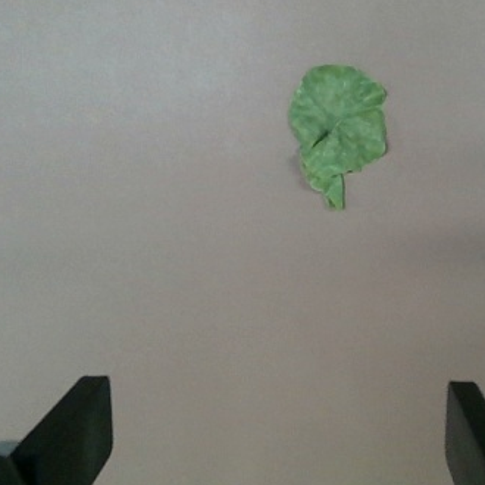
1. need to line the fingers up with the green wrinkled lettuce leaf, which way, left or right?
right
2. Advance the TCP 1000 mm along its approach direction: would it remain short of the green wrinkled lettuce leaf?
No.
